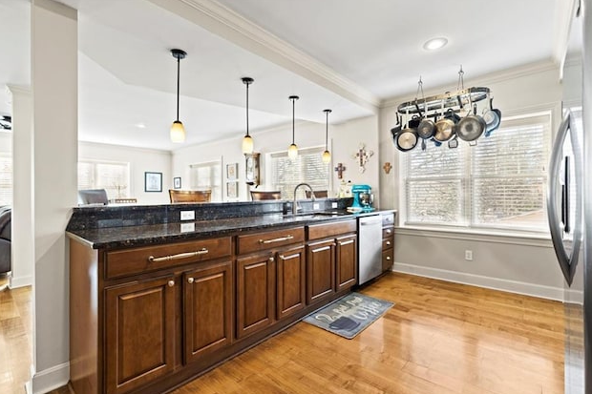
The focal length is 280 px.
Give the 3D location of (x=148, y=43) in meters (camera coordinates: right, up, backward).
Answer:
(-1.15, 1.20, -2.20)

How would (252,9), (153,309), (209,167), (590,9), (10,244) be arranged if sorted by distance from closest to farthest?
(590,9) → (153,309) → (252,9) → (10,244) → (209,167)

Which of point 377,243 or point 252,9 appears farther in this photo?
point 377,243

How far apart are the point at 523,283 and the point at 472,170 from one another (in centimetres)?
142

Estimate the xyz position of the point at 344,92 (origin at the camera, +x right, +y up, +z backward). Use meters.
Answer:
(0.59, 1.29, -3.47)

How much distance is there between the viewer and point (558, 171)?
42.1 inches

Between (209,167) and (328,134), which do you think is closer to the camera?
(328,134)

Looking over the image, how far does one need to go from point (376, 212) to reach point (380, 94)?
5.54ft

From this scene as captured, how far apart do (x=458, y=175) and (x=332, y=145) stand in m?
1.99

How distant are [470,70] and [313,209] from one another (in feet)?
8.05

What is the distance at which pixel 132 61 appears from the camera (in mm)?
2526

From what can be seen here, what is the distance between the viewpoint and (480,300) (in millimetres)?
3058

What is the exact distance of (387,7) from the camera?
2106mm

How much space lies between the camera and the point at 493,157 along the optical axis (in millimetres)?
3417

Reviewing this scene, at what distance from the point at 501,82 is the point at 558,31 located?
37.3 inches

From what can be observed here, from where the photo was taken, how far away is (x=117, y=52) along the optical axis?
2.39 meters

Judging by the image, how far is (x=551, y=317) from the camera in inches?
103

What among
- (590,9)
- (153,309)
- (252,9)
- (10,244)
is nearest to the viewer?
(590,9)

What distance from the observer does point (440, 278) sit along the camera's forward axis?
12.3 feet

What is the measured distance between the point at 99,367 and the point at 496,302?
347cm

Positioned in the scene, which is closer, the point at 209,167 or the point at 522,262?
the point at 522,262

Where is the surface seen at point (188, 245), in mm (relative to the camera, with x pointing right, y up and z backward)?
(-640, -290, -1678)

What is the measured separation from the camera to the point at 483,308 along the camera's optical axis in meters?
2.83
